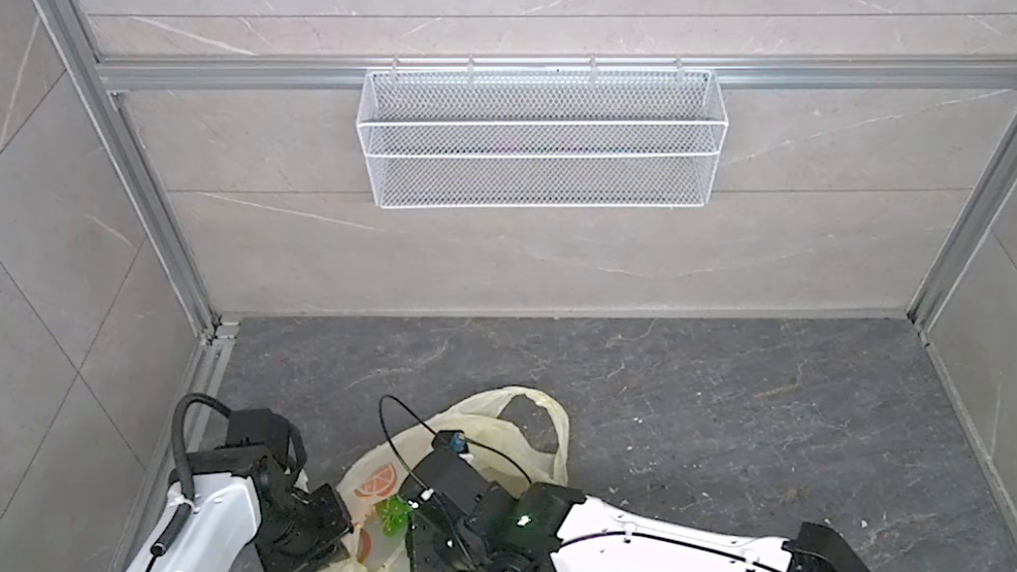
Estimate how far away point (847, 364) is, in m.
1.168
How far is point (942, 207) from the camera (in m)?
1.101
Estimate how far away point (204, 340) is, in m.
1.259
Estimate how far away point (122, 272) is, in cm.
104.0
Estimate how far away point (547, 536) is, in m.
0.607
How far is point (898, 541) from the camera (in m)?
0.980
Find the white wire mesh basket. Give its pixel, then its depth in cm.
(421, 149), 95.2 cm
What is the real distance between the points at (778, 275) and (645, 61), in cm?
44.3
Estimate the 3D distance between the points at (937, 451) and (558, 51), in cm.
75.8
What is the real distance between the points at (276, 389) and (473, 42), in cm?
57.2
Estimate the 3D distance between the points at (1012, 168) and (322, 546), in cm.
101.5
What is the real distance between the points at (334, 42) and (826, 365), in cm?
83.8
